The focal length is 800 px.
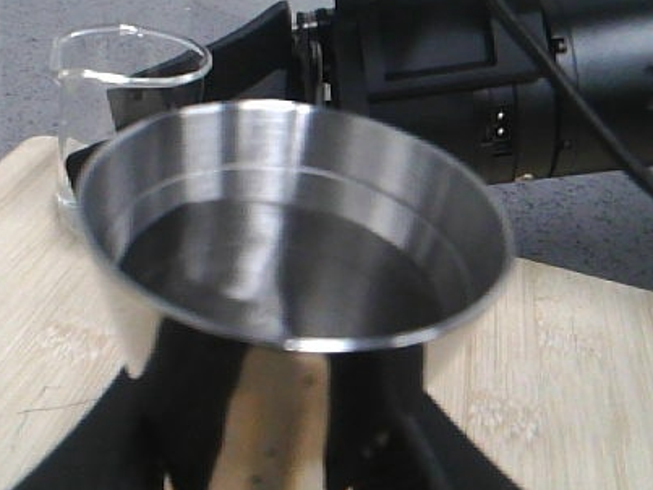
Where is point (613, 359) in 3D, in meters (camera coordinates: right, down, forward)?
(0.089, 0.035, 0.263)

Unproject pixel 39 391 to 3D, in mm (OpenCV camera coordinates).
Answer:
(-72, 37, 200)

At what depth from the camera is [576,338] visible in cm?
26.9

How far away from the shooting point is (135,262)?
100 mm

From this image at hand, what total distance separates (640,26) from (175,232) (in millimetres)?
169

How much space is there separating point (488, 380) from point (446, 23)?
0.104 meters

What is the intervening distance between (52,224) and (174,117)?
16.8 cm

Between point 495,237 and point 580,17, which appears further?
point 580,17

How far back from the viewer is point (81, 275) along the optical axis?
0.238 m

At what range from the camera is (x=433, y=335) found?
75mm

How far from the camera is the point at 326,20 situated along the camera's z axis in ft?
0.797

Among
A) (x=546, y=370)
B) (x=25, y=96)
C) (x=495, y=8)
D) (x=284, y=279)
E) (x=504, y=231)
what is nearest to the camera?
(x=504, y=231)

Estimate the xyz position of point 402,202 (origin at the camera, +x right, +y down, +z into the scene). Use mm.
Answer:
(10, -6, 106)

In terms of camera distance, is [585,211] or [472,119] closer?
[472,119]

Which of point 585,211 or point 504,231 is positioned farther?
point 585,211

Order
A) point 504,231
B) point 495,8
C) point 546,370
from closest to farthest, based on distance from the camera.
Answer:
1. point 504,231
2. point 495,8
3. point 546,370

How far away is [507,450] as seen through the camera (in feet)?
0.727

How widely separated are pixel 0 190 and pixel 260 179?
0.597ft

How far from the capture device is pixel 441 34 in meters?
0.225

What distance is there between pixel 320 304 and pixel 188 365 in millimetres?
39

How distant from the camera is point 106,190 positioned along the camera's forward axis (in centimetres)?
9.1

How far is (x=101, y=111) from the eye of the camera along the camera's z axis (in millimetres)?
231

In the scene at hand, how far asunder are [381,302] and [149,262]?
0.102 feet
